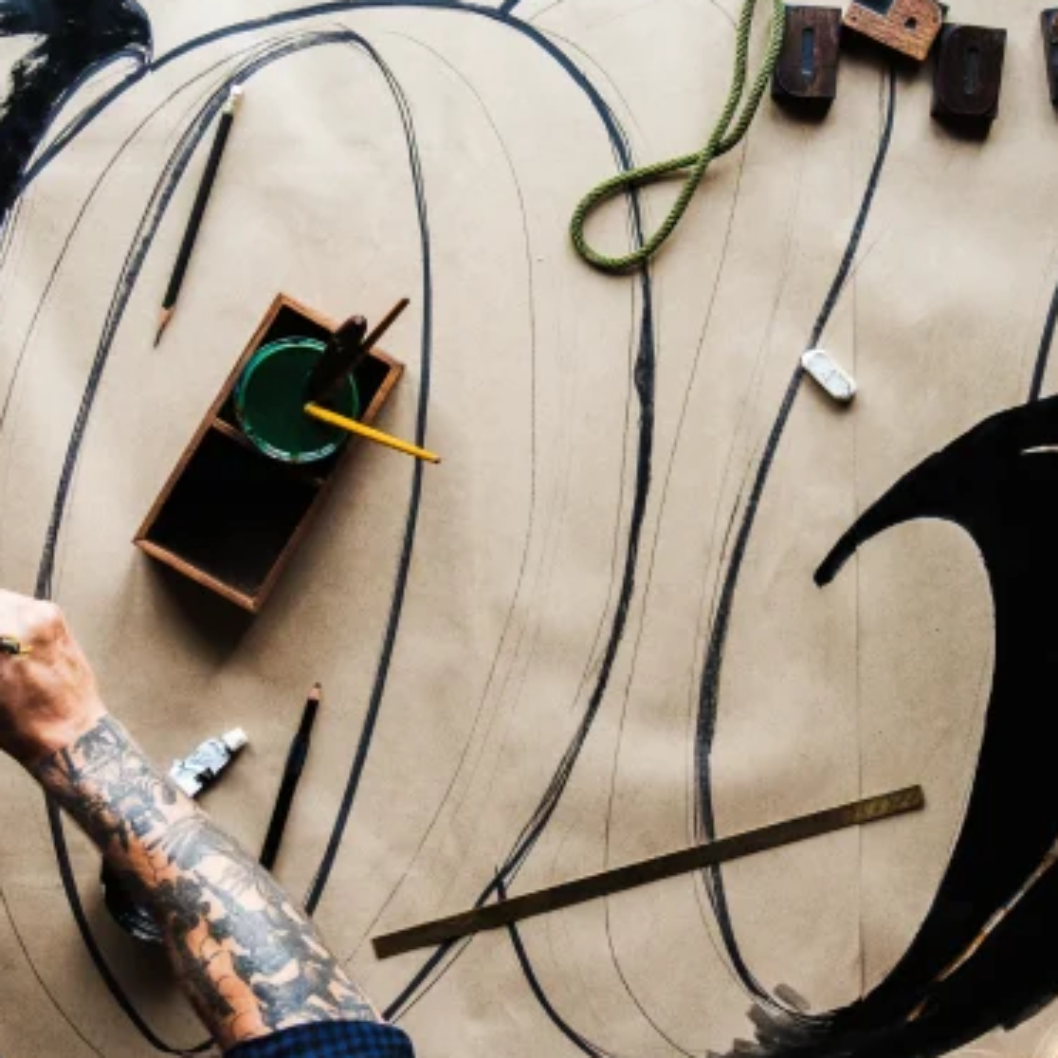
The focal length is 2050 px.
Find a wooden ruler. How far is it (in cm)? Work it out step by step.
Position in the image: (641, 874)
Opposite edges: (373, 951), (917, 794)
Span in pixels = √((917 - 373)² + (951 - 794)²) = 566 px
Physical span ≈ 32.4 cm
Distance = focal length · physical span / span in pixels = 2050 · 32.4 / 566 = 117.3 cm
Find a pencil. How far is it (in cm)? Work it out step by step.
Position in the image: (197, 209)
Opposite edges: (155, 342), (237, 86)
Span in pixels = √((237 - 155)² + (342 - 86)²) = 269 px
Physical span ≈ 15.3 cm
Distance = focal length · physical span / span in pixels = 2050 · 15.3 / 269 = 116.6 cm
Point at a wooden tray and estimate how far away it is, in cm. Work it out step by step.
Position in the image: (248, 487)
Opposite edges: (191, 581), (334, 322)
Span in pixels = √((334 - 191)² + (581 - 322)²) = 296 px
Physical span ≈ 16.8 cm
Distance = focal length · physical span / span in pixels = 2050 · 16.8 / 296 = 116.4 cm
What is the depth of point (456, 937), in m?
1.177
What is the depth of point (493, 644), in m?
1.176
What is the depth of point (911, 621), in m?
1.182
